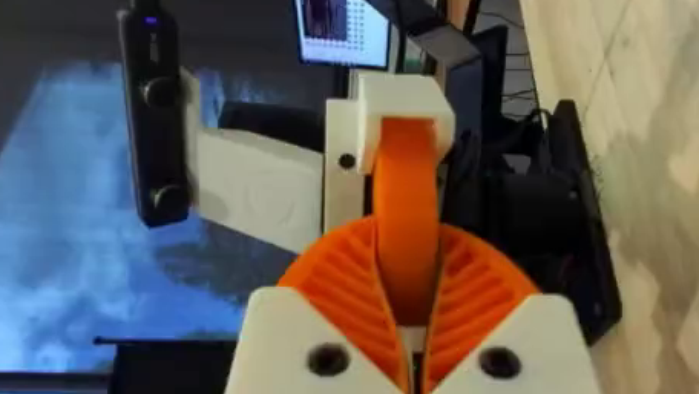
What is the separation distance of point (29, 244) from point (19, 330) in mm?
359

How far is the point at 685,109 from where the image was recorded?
30.3 centimetres

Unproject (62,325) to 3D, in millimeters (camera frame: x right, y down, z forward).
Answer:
(-1169, 530, 2401)

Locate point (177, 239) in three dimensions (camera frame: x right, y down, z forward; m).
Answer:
(-0.744, 0.189, 2.517)

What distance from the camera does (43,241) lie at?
250.9 cm

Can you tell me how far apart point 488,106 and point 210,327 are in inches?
74.94

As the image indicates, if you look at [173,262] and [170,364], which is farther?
[173,262]

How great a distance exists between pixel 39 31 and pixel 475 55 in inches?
106.03

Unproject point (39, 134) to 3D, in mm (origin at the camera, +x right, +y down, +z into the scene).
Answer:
(-1388, -281, 2672)

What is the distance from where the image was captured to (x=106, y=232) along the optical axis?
252.6 centimetres

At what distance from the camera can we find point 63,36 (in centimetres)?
284.4

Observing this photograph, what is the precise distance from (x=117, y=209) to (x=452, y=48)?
2.088 meters

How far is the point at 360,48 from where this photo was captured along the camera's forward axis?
82.73 inches

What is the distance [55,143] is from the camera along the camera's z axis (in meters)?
2.658

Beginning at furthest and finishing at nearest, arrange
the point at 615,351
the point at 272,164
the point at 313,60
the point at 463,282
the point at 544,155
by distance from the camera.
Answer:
the point at 313,60 > the point at 544,155 > the point at 615,351 > the point at 272,164 > the point at 463,282

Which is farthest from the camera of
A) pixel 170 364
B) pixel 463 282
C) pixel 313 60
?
pixel 313 60

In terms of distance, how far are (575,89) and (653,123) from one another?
0.460 ft

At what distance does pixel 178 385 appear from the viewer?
1810 millimetres

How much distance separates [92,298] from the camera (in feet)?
7.986

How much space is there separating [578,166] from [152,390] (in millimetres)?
1709

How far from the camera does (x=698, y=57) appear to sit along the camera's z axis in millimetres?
294

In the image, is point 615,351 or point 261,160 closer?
point 261,160

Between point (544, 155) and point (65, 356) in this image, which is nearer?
point (544, 155)
